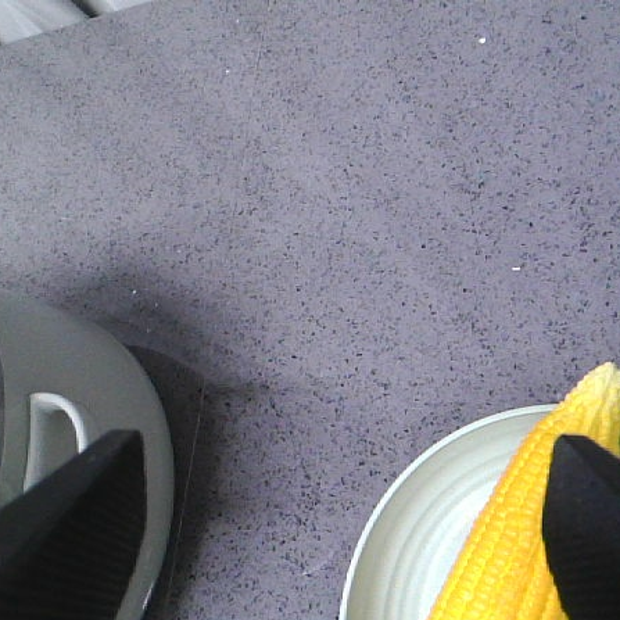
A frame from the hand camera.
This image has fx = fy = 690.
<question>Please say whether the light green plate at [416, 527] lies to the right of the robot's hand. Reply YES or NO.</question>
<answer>YES</answer>
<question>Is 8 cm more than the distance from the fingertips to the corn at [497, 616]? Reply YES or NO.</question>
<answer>NO</answer>
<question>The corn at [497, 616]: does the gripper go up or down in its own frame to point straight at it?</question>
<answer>down</answer>
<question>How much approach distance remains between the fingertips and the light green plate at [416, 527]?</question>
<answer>about 6.4 in</answer>
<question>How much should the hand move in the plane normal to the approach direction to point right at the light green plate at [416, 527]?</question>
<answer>right: 1.3 in; down: 5.4 in</answer>
